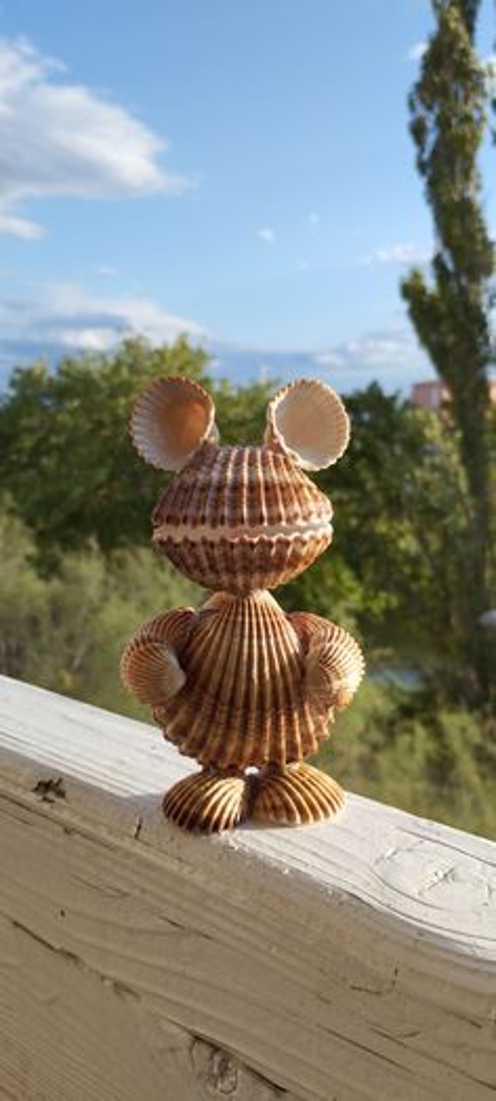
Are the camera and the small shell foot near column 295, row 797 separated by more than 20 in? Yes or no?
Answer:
No
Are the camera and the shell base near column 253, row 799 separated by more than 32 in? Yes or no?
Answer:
No
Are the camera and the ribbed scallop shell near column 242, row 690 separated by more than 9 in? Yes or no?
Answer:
Yes
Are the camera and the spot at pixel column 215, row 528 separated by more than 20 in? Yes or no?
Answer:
No
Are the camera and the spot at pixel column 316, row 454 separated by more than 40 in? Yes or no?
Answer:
No
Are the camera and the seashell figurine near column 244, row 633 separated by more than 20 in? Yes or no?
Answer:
No
